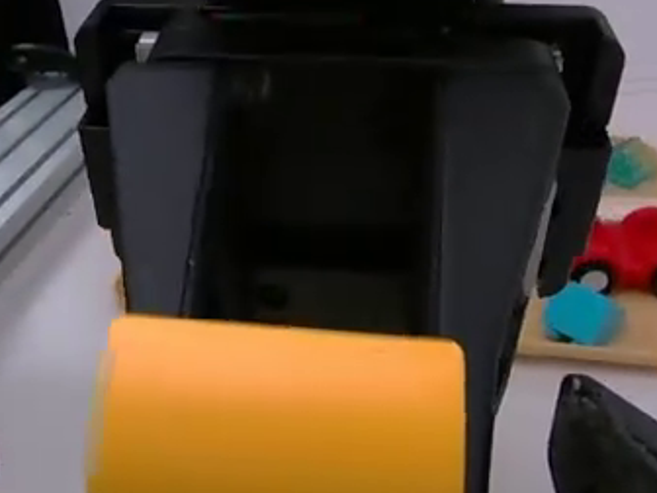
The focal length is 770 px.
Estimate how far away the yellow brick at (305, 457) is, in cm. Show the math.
Real span ~ 3.1 cm
Opposite edges: (88, 457), (464, 457)
Apparent span = 464 - 88 = 376 px
Distance from the camera = focal length * real span / apparent span = 770 * 3.1 / 376 = 6.3 cm
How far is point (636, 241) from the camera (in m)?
0.481
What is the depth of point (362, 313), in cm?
12.4
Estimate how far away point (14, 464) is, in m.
0.402
